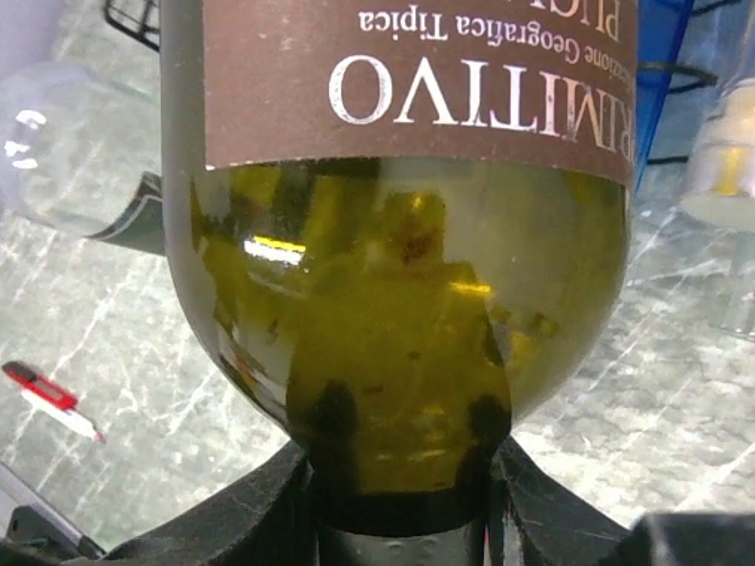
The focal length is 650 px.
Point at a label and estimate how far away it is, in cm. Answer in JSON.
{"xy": [490, 81], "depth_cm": 7.3}
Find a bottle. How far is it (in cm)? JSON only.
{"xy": [70, 163], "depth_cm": 34.1}
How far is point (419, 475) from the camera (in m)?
0.10
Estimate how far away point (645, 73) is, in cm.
27.4
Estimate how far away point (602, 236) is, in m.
0.09
